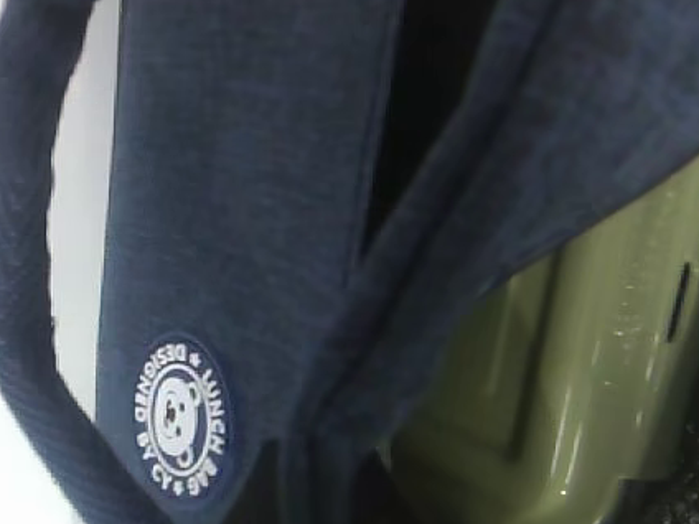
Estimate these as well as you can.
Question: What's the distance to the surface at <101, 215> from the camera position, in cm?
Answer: 24.6

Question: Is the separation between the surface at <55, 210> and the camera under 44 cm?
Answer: yep

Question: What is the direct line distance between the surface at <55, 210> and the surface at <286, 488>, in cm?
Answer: 16.6

